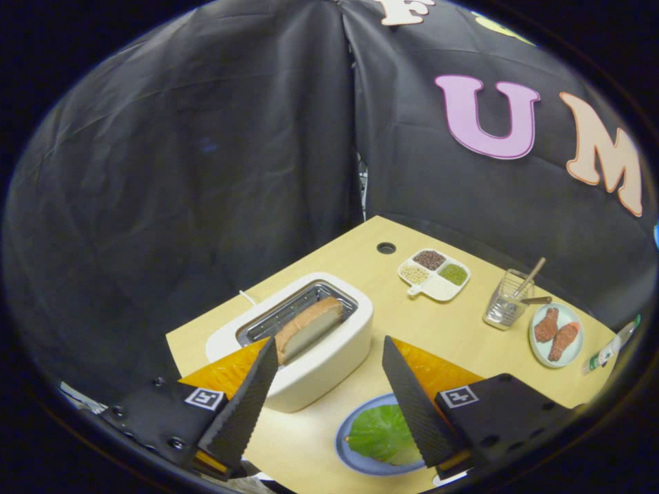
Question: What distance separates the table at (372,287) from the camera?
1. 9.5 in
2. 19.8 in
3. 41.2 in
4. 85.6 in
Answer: 2.

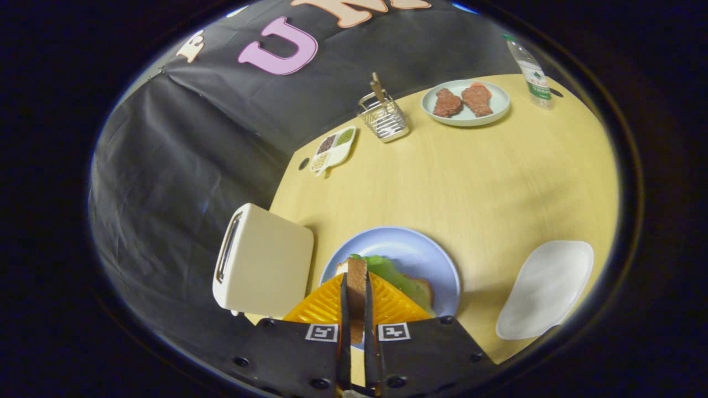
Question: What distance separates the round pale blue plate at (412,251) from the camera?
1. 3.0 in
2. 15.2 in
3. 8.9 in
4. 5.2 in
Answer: 3.

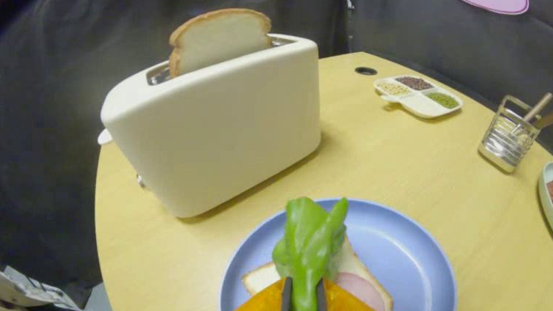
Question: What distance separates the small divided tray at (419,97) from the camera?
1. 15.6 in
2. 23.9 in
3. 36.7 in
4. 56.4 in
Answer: 1.

